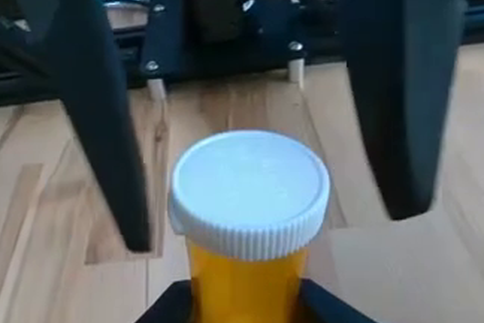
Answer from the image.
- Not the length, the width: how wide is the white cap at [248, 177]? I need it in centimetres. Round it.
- 3 centimetres.
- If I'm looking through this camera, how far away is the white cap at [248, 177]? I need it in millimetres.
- 85 millimetres.
